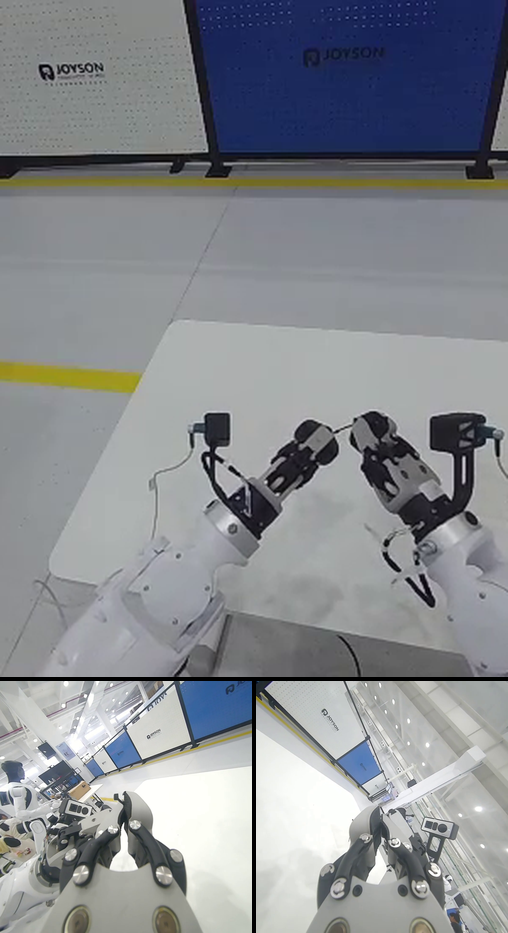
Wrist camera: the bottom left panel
The spot at pixel column 158, row 728 is at a depth of 213 centimeters.
The spot at pixel column 131, row 766 is at a depth of 366 centimeters.
The spot at pixel column 251, row 807 is at a depth of 24 centimeters.
The spot at pixel column 122, row 711 is at a depth of 488 centimeters.
The spot at pixel column 92, row 736 is at a depth of 520 centimeters.
